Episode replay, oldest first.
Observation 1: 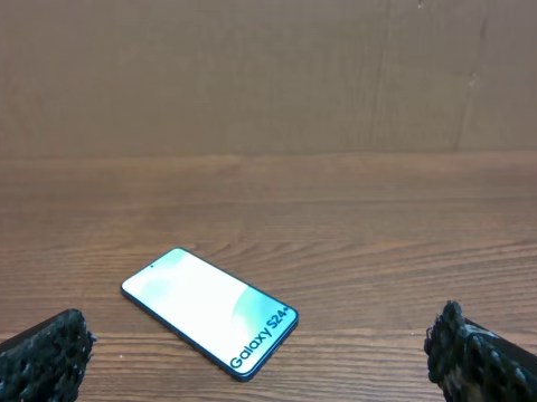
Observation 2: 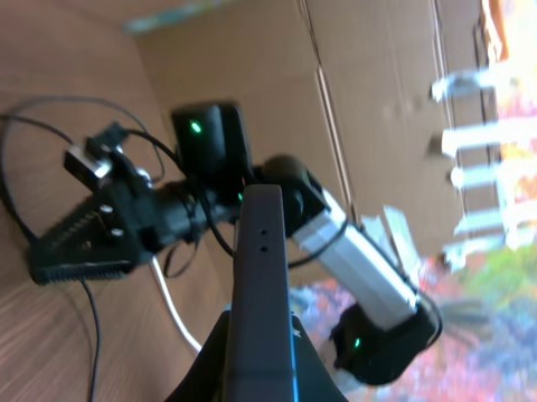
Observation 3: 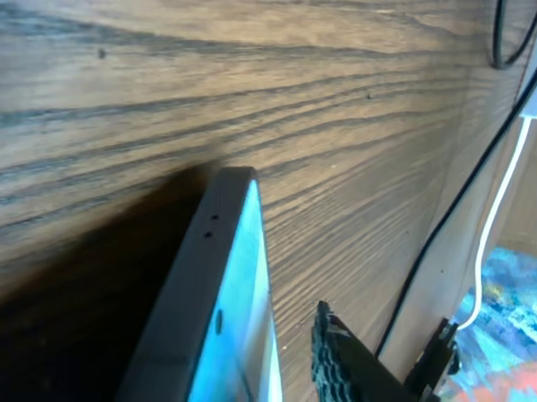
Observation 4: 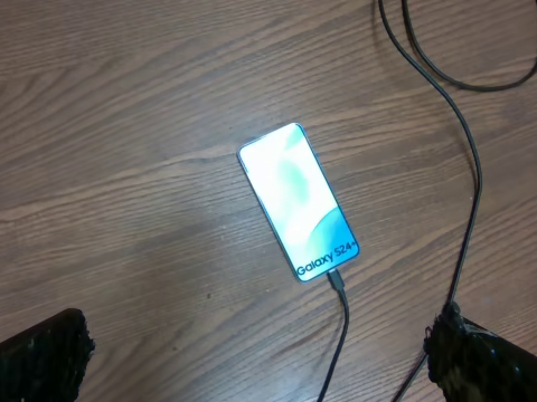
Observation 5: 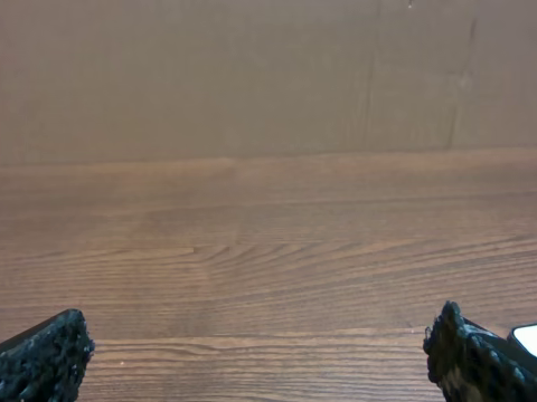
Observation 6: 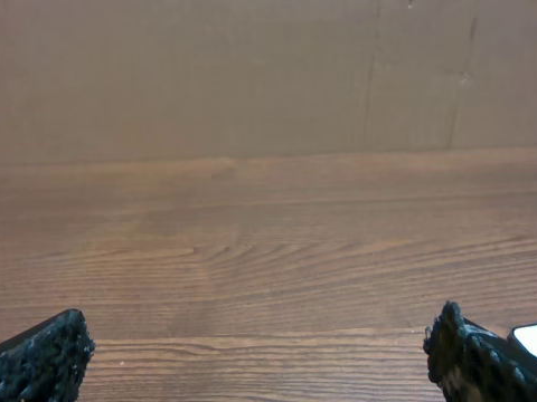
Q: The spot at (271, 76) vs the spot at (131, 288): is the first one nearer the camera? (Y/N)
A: N
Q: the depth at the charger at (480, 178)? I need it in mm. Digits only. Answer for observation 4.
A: 423
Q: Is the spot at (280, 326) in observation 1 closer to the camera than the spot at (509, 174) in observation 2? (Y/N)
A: Y
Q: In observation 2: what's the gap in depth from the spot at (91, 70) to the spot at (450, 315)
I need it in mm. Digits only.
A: 463
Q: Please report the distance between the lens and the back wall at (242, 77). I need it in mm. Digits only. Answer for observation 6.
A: 565
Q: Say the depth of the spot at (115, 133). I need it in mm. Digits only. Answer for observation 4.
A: 368
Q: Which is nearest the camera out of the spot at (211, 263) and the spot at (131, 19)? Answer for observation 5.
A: spot at (211, 263)
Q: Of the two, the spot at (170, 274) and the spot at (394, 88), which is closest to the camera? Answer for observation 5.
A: spot at (170, 274)
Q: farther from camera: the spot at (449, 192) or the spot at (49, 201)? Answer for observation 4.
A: spot at (449, 192)
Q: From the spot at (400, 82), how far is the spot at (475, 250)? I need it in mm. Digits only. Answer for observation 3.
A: 432
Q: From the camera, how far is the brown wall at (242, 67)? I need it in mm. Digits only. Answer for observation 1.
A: 554
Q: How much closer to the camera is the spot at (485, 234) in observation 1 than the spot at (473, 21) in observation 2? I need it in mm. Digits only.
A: 475
